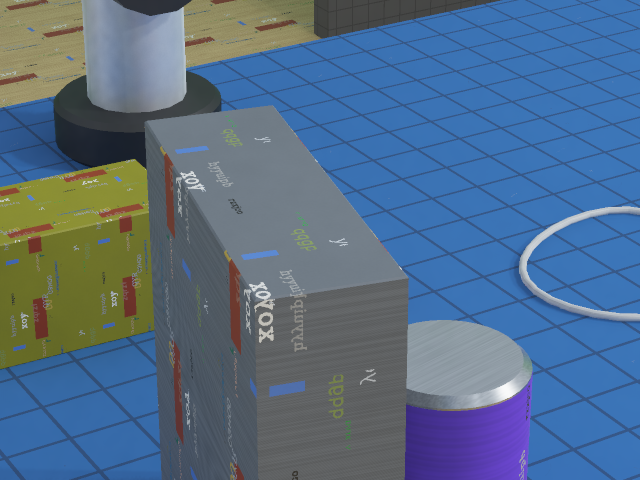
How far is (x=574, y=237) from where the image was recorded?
117.4 centimetres

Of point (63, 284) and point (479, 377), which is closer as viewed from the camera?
point (479, 377)

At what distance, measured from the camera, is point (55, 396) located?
1005 millimetres

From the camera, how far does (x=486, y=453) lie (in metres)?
0.804

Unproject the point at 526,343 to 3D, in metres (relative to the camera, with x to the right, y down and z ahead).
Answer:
(0.115, 0.058, 1.055)

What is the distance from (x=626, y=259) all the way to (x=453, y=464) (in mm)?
377

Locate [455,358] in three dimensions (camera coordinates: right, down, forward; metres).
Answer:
(0.059, 0.052, 0.821)

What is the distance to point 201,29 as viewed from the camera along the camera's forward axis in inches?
153.77

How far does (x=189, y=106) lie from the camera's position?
4.183ft

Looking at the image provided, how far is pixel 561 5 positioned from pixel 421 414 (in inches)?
32.51

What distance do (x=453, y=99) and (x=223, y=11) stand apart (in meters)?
2.672

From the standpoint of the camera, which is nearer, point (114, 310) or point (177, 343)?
point (177, 343)

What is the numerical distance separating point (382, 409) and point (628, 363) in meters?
0.344

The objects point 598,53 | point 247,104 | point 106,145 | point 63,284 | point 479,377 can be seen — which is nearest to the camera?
point 479,377

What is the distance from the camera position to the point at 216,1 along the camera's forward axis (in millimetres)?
4062

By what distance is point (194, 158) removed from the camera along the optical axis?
79.7 centimetres

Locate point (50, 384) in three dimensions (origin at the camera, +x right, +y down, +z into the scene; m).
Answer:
(-0.145, 0.078, 1.016)

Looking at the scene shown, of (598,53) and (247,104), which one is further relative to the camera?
(598,53)

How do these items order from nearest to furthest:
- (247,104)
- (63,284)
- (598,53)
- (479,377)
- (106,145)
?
1. (479,377)
2. (63,284)
3. (106,145)
4. (247,104)
5. (598,53)

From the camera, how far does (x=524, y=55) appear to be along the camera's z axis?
145.7 centimetres

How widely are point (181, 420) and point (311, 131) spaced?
0.505m

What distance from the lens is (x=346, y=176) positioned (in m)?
1.257
